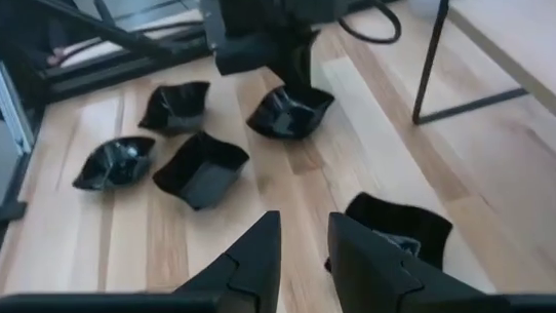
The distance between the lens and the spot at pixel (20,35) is 0.495 metres.
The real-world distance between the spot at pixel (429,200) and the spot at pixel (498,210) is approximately 0.061 metres.
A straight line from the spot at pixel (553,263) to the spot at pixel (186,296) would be 0.354 metres long.
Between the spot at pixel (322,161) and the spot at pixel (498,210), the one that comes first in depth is the spot at pixel (498,210).
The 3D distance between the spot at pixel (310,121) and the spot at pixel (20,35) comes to 0.457 metres.
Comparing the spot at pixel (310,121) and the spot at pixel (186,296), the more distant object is the spot at pixel (310,121).
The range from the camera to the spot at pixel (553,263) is 0.280 metres.
